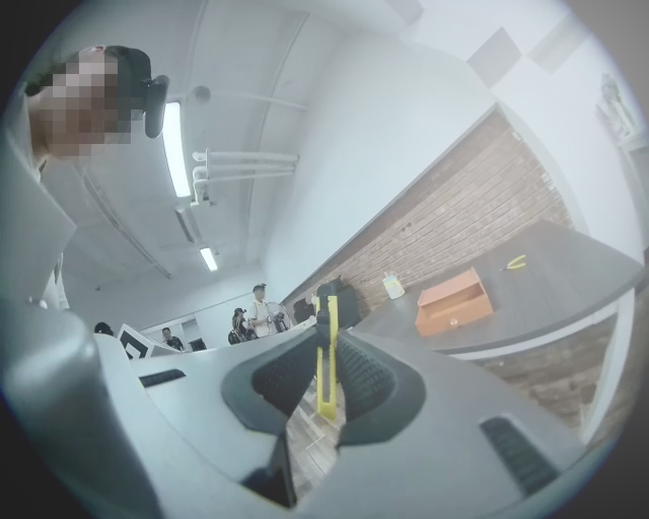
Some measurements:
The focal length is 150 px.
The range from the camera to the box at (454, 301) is 444 mm.
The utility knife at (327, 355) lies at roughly 102 mm from the camera.
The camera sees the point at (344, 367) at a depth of 87 mm.
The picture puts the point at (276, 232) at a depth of 3076 mm.
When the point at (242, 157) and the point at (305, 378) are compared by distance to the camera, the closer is the point at (305, 378).
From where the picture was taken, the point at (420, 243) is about 1149 mm away.
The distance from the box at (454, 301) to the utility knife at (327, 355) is 588 mm.
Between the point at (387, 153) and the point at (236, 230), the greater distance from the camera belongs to the point at (236, 230).
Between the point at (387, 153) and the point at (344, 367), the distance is 1366 mm.
